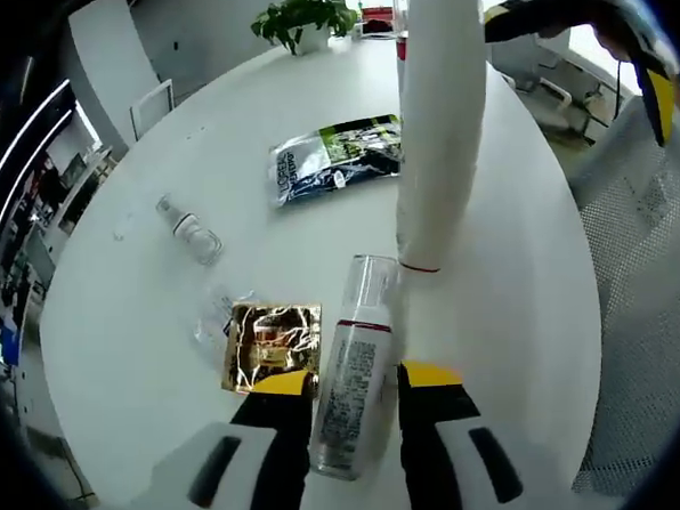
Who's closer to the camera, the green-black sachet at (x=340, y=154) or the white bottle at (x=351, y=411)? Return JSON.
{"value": "white bottle"}

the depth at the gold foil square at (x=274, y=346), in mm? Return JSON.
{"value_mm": 141}

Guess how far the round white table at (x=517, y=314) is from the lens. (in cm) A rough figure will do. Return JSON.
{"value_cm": 12}

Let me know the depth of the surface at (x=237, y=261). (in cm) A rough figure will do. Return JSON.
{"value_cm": 18}

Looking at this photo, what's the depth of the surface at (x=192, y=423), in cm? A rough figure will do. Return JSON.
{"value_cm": 12}

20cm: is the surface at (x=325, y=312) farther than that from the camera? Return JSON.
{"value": false}

